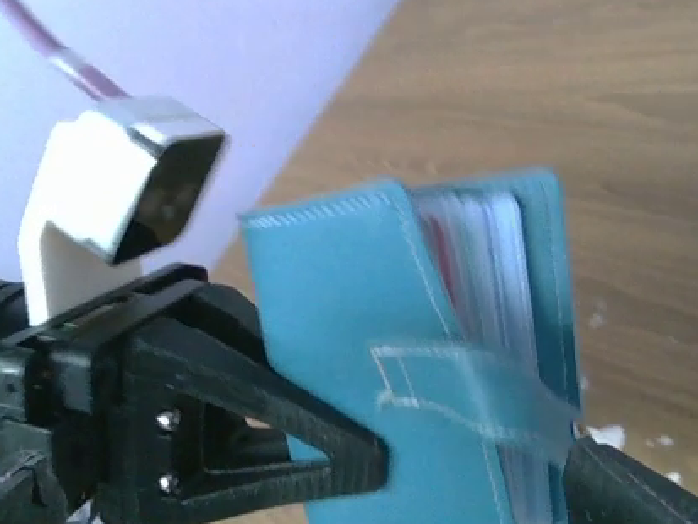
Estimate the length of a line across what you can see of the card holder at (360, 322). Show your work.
Actual span ≈ 7.7 cm
Edge pixels: (288, 376), (572, 349)
Span in pixels = √((572 - 288)² + (376 - 349)²) = 285 px
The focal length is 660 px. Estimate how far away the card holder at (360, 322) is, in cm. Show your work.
Distance = focal length × actual span / span in pixels = 660 × 7.7 / 285 = 17.8 cm
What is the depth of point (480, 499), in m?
0.17
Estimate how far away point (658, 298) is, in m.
0.36
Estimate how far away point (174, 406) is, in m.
0.19
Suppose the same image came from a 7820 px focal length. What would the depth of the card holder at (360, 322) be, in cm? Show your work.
Distance = focal length × actual span / span in pixels = 7820 × 7.7 / 285 = 211.3 cm
